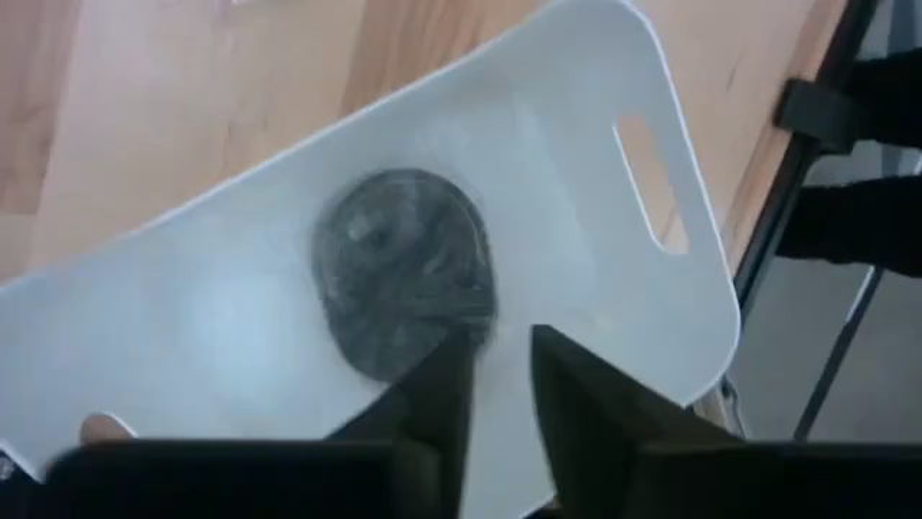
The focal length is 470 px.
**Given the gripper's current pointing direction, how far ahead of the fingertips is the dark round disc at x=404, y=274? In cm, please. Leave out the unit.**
10.3

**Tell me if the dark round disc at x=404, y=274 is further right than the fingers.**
nope

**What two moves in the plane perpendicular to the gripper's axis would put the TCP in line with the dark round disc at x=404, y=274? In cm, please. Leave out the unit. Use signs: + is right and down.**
(-3.8, 2.2)

